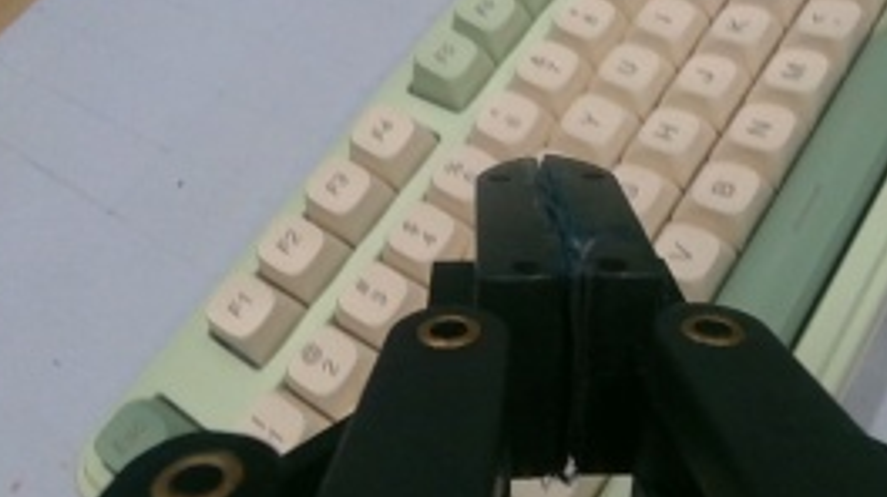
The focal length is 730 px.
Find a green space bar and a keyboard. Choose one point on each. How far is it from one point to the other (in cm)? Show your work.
Green space bar: at (794, 250), depth ≈ 15.5 cm
Keyboard: at (730, 31), depth ≈ 18.6 cm
Offset across the image ≈ 5.7 cm
Depth offset = 18.6 - 15.5 = 3.1 cm
Total distance = √(offset across the image² + depth offset²) = √(5.7² + 3.1²) = 6.5 cm
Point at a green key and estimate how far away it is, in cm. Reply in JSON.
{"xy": [146, 421], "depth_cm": 16.4}
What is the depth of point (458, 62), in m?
0.197
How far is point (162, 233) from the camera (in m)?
0.249
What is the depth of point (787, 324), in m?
0.150
